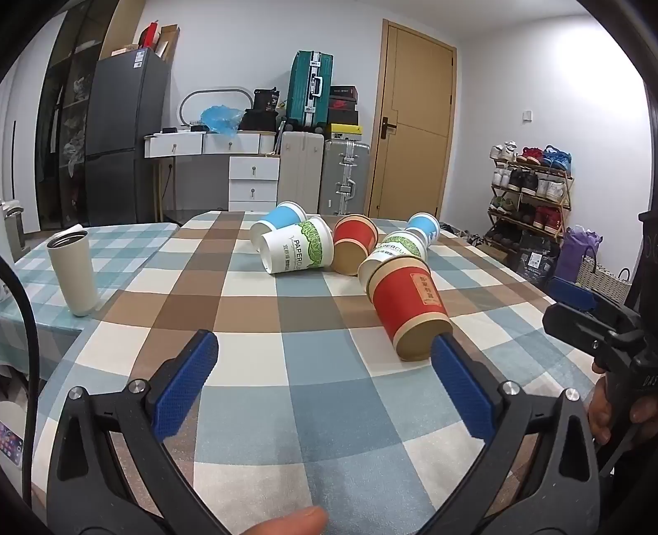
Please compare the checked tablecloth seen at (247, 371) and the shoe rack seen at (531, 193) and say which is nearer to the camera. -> The checked tablecloth
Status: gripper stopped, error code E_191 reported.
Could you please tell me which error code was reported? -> E_191
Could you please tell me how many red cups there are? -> Two red cups
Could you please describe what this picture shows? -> A gripper with blue-padded jaws faces a table with a checked cloth and several paper cups, in a room with suitcases, a door and a shoe rack behind.
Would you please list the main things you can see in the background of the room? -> Fridge, white drawers, suitcases, door, shoe rack, bags
